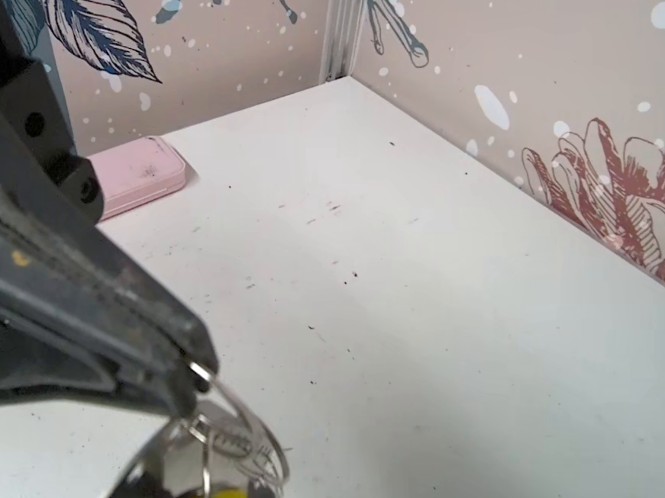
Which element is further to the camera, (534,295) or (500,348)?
(534,295)

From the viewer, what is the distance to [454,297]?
1.810 ft

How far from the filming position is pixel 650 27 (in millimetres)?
577

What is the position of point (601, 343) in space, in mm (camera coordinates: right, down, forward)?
(231, 77, 541)

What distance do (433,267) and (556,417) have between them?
16.5 centimetres

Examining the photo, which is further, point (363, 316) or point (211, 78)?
point (211, 78)

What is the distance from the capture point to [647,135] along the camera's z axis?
61.3 cm

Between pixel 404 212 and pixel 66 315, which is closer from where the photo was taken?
pixel 66 315

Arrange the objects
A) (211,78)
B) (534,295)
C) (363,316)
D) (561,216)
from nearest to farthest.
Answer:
1. (363,316)
2. (534,295)
3. (561,216)
4. (211,78)

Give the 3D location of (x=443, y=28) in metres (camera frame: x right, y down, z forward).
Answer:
(0.140, -0.282, 0.738)

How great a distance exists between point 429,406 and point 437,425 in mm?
17

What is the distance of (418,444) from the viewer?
1.438 ft

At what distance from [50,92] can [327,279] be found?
426 millimetres

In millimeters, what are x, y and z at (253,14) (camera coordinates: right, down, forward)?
(-121, -328, 744)

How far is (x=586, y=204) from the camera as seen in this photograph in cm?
68.2

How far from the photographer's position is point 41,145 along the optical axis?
5.06 inches

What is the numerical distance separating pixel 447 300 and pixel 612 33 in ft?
1.028

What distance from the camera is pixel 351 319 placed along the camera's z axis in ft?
1.679

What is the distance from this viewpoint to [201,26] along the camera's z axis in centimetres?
69.8

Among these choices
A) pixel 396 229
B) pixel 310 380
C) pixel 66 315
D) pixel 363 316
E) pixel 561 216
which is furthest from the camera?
pixel 561 216

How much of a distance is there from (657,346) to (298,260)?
328 millimetres

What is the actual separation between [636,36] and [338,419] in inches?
18.28

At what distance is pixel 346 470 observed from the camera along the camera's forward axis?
1.352 feet
